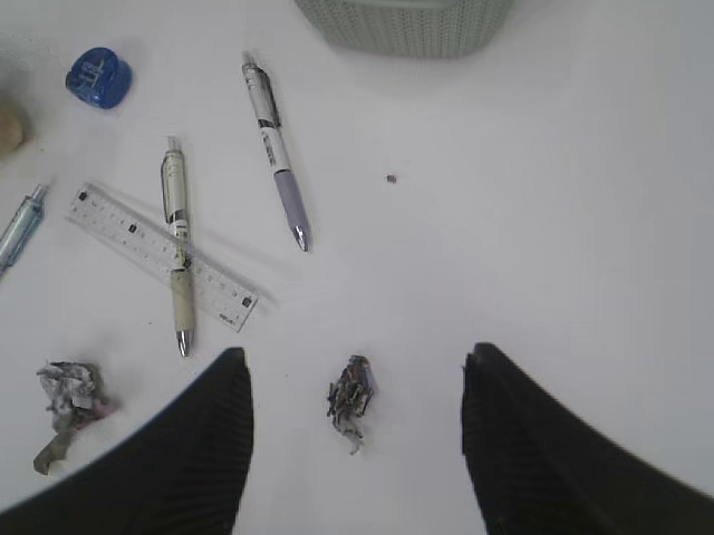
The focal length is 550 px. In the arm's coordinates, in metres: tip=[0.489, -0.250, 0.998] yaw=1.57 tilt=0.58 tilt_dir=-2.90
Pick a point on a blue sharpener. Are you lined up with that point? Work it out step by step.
Blue sharpener: at (97, 78)
Spot straight below the gripper: (403, 334)
Offset right in the picture: about -0.208 m
Offset up in the picture: about 0.178 m
Picture right, in the arm's axes = (cos(yaw), sin(yaw)) = (cos(1.57), sin(1.57)) = (0.001, 1.000)
Picture up, in the arm's axes = (-sin(yaw), cos(yaw)) = (-1.000, 0.001)
Move = offset right * picture right + offset up * picture up = -0.208 * (0.001, 1.000) + 0.178 * (-1.000, 0.001) = (-0.178, -0.208) m
Target = tip + move = (0.489, -0.250) + (-0.178, -0.208) = (0.311, -0.458) m
Length of the move = sqrt((-0.178)^2 + (-0.208)^2) = 0.274 m
Lined up (within 0.02 m)? 0.274 >= 0.02, so no
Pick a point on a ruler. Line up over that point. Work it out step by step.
Ruler: at (224, 295)
Spot straight below the gripper: (403, 334)
Offset right in the picture: about -0.109 m
Offset up in the picture: about 0.025 m
Picture right, in the arm's axes = (cos(yaw), sin(yaw)) = (cos(1.57), sin(1.57)) = (0.001, 1.000)
Picture up, in the arm's axes = (-sin(yaw), cos(yaw)) = (-1.000, 0.001)
Move = offset right * picture right + offset up * picture up = -0.109 * (0.001, 1.000) + 0.025 * (-1.000, 0.001) = (-0.025, -0.109) m
Target = tip + move = (0.489, -0.250) + (-0.025, -0.109) = (0.464, -0.359) m
Length of the move = sqrt((-0.025)^2 + (-0.109)^2) = 0.112 m
Lined up before moving (within 0.02 m)? 0.112 >= 0.02, so no
